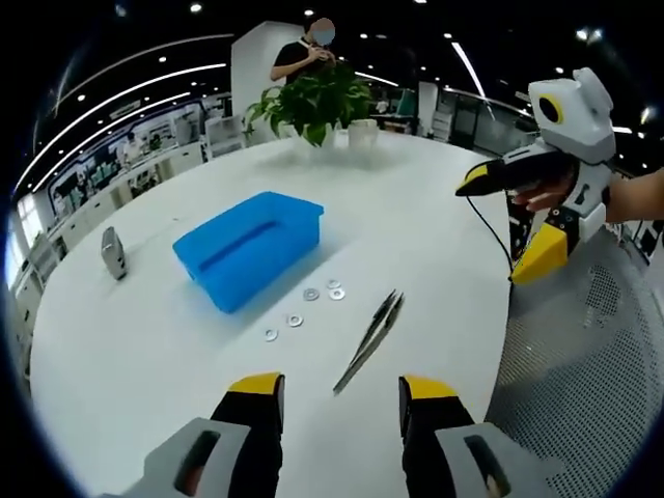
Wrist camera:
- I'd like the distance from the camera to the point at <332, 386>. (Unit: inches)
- 6.1in
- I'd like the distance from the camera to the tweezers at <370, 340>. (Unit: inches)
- 7.4in
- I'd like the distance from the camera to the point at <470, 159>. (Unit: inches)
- 34.8in
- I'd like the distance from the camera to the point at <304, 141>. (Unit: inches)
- 22.5in
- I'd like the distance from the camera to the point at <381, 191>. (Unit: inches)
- 17.3in
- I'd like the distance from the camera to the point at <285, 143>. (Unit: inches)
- 36.1in
